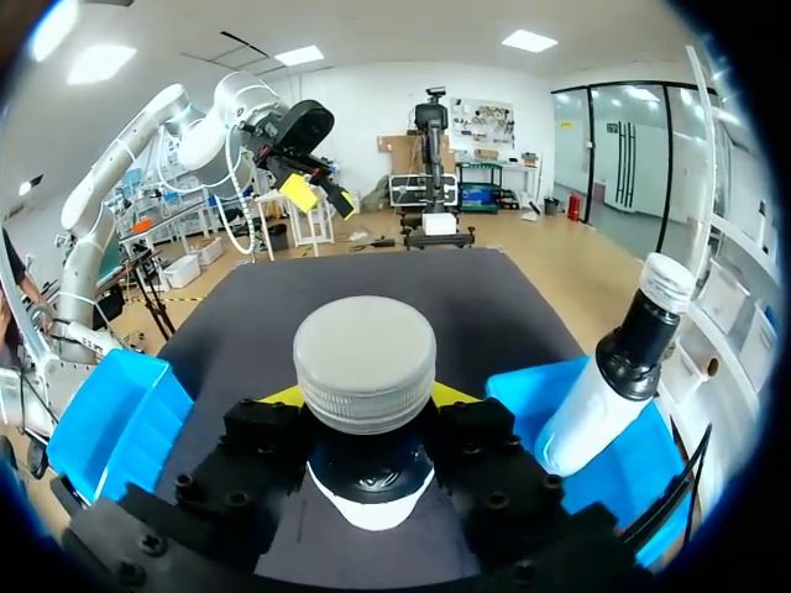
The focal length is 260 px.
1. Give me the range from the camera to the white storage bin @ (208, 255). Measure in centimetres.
262.1
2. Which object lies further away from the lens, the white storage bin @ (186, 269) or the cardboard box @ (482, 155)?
cardboard box
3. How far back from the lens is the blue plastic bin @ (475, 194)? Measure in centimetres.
359.2
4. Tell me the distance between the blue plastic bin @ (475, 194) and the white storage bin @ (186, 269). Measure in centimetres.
395.7
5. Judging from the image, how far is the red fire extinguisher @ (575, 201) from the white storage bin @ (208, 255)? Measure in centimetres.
523.9
